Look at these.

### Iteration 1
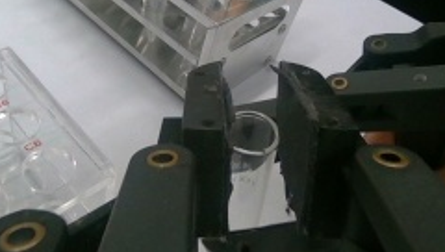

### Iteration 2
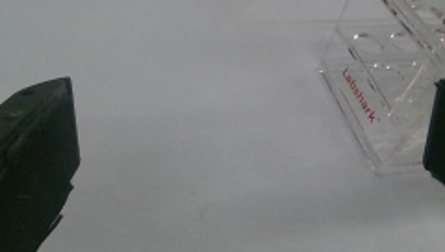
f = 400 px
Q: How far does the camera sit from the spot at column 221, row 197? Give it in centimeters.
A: Approximately 19.0 cm.
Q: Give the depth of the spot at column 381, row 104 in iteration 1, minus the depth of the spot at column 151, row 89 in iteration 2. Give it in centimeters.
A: -9.9 cm.
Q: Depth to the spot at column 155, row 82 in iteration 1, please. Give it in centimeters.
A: Approximately 28.0 cm.
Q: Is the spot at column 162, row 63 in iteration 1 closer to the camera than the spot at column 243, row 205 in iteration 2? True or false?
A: False.
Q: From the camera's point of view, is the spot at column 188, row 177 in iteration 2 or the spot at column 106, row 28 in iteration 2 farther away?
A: The spot at column 106, row 28 in iteration 2.
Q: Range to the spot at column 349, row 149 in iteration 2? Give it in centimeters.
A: Approximately 21.9 cm.
